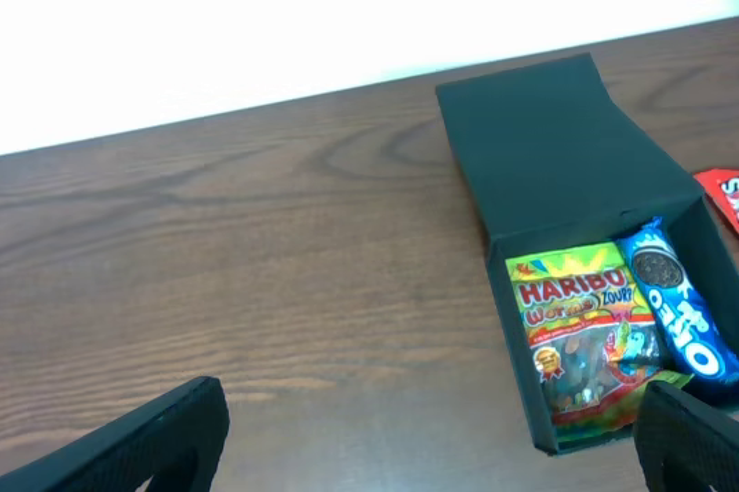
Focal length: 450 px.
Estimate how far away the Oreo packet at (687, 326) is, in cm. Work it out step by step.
Physical span ≈ 16.1 cm
Endpoints: (634, 233), (727, 397)
Apparent span = √((727 - 634)² + (397 - 233)²) = 189 px
Depth = focal length × physical span / apparent span = 450 × 16.1 / 189 = 38.3 cm
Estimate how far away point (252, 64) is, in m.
0.520
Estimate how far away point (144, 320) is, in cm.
47.4
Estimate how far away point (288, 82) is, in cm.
55.0
